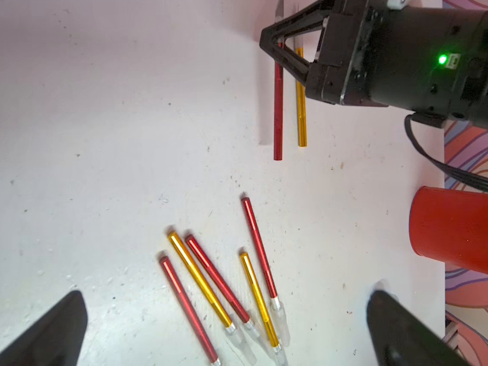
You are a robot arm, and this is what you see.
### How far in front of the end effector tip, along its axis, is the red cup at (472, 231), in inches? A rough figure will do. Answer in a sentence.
Depth-wise, along the approach, the red cup at (472, 231) lies in front of the fingers by 9 in.

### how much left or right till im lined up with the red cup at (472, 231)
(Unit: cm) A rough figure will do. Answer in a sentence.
The lateral shift required before the jaws line up with the red cup at (472, 231) is 33 cm right.

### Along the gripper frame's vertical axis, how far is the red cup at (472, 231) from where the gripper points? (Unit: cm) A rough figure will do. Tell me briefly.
Move 18 cm down.

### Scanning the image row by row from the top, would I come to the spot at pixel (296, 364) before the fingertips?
No.

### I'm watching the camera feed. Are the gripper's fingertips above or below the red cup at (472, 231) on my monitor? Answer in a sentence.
In the shot, the gripper's fingertips are below the red cup at (472, 231).

